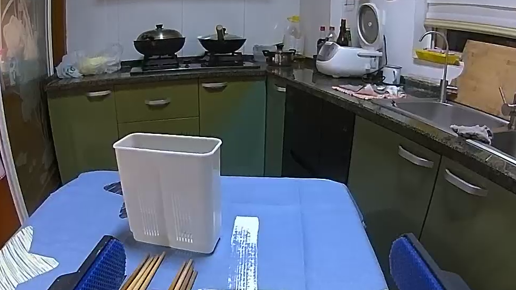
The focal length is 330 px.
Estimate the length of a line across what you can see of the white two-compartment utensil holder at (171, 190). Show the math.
Physical span ≈ 16.7 cm
Opposite edges: (166, 247), (168, 134)
Apparent span = sqrt((168 - 166)^2 + (247 - 134)^2) = 113 px
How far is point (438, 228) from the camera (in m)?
0.740
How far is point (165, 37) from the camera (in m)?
1.775
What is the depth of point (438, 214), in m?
0.738
